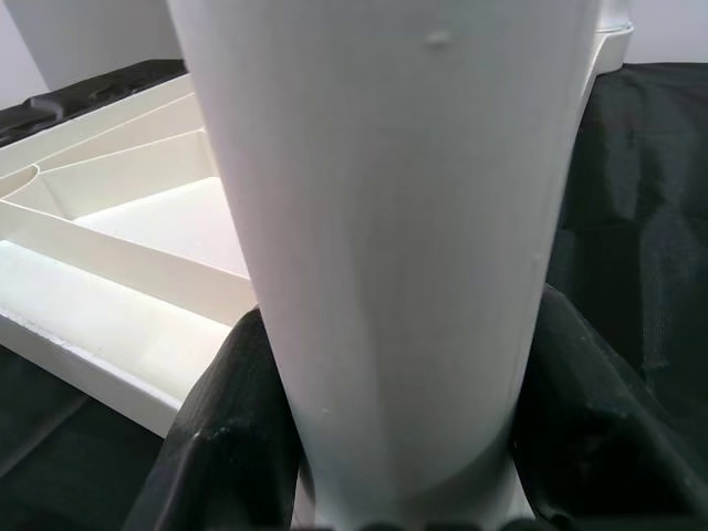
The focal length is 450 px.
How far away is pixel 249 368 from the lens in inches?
2.43

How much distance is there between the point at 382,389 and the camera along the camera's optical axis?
0.055 meters

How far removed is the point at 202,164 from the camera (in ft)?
1.002

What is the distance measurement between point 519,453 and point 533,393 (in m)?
0.010

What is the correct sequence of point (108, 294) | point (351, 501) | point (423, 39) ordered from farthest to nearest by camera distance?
point (108, 294)
point (351, 501)
point (423, 39)

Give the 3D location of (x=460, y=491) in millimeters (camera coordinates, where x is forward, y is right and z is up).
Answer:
(64, 15, -33)

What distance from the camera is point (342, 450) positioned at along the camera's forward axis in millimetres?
62

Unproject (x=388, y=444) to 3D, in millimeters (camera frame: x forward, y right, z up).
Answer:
(59, 5, -24)

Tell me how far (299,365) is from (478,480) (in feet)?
0.104

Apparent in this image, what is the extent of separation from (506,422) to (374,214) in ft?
0.114

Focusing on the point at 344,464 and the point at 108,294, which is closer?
the point at 344,464

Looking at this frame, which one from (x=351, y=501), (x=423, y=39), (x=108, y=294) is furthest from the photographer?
(x=108, y=294)

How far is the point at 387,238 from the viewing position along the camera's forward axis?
0.056 metres

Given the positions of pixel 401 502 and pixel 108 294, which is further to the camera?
pixel 108 294

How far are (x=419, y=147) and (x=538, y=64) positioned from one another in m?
0.016

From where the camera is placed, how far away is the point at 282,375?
0.202 feet

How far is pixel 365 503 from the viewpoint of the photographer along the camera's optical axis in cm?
6.6

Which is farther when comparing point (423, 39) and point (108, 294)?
point (108, 294)

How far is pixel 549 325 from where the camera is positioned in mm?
64

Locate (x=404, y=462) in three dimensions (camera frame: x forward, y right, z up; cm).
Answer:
(6.1, 0.7, -2.7)

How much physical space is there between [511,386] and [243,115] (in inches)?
1.94

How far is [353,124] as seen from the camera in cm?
5.0
